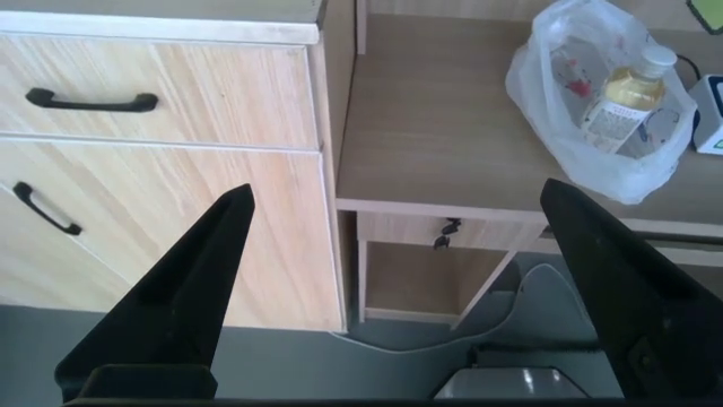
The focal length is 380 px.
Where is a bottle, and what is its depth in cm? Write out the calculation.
Location: (628, 100)
Endpoints: (608, 77), (649, 113)
Span in pixels = √((649 − 608)² + (113 − 77)²) = 55 px
Real span ≈ 6.4 cm
Depth = focal length × real span / span in pixels = 380 × 6.4 / 55 = 44.2 cm
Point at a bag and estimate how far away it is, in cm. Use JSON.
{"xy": [589, 40], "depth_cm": 61.7}
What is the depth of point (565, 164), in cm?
48.3
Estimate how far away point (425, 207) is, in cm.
51.8
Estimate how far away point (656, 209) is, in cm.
51.3
